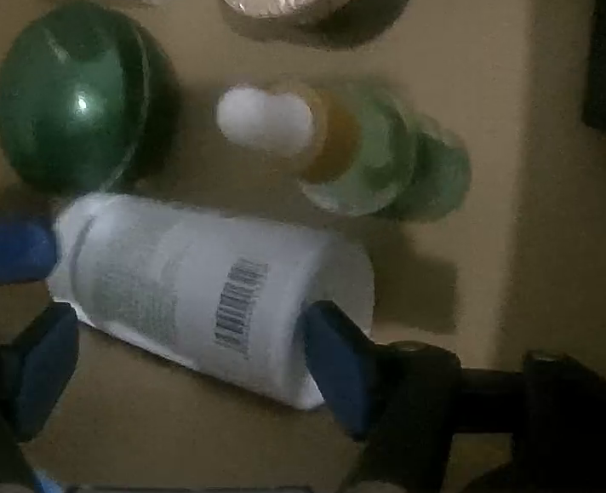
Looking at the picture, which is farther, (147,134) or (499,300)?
(147,134)

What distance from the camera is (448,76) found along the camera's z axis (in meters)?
0.177

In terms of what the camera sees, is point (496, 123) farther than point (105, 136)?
No

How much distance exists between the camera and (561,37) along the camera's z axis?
6.29 inches

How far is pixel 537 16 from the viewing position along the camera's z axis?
163 millimetres

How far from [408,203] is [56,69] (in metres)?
0.126

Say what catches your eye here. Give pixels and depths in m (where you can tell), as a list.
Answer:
- dark green glossy dome [83, 100]: 0.197 m
- small green dropper bottle [351, 146]: 0.126 m
- white bottle [215, 283]

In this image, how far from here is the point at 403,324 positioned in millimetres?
183

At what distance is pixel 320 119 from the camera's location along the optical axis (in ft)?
0.384

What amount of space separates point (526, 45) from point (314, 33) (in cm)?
7.2

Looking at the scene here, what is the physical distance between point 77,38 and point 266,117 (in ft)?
0.402

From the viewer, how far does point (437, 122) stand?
0.559 feet

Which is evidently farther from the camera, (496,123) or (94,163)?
(94,163)

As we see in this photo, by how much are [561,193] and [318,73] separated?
0.289ft

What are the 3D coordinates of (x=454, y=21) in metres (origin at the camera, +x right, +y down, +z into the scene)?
(0.047, -0.066, 0.176)

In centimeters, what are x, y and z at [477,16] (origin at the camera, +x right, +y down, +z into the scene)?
(5.4, -6.6, 17.2)

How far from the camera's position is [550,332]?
161mm

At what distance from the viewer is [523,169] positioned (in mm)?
166
